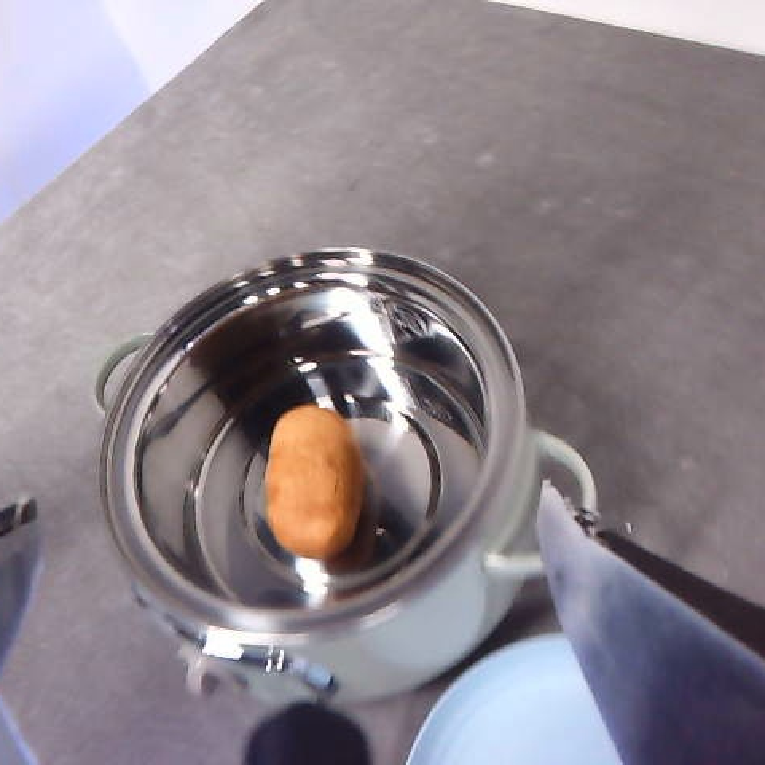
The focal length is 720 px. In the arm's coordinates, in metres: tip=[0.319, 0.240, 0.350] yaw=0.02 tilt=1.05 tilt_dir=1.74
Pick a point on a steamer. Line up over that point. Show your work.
Steamer: pixel (117, 462)
Going straight down, the gripper lands: below the picture
Gap right in the picture ≈ -0.156 m
Gap up in the picture ≈ 0.153 m
Picture right, in the arm's axes = (cos(yaw), sin(yaw)) = (cos(0.02), sin(0.02)) = (1.000, 0.020)
Picture up, in the arm's axes = (-sin(yaw), cos(yaw)) = (-0.020, 1.000)
Move = gap right × picture right + gap up × picture up = -0.156 × (1.000, 0.020) + 0.153 × (-0.020, 1.000) = (-0.159, 0.150) m
Target = tip + move = (0.319, 0.240) + (-0.159, 0.150) = (0.160, 0.390) m
Length of the move = √((-0.159)² + 0.150²) = 0.219 m
Lined up before the move (within 0.02 m)? 0.219 ≥ 0.02, so no
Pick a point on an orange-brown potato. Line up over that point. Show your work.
Orange-brown potato: pixel (314, 480)
Going straight down, the gripper lands: below the picture
Gap right in the picture ≈ -0.045 m
Gap up in the picture ≈ 0.140 m
Picture right, in the arm's axes = (cos(yaw), sin(yaw)) = (cos(0.02), sin(0.02)) = (1.000, 0.020)
Picture up, in the arm's axes = (-sin(yaw), cos(yaw)) = (-0.020, 1.000)
Move = gap right × picture right + gap up × picture up = -0.045 × (1.000, 0.020) + 0.140 × (-0.020, 1.000) = (-0.048, 0.139) m
Target = tip + move = (0.319, 0.240) + (-0.048, 0.139) = (0.271, 0.379) m
Length of the move = √((-0.048)² + 0.139²) = 0.147 m
Lined up before the move (within 0.02 m)? 0.147 ≥ 0.02, so no
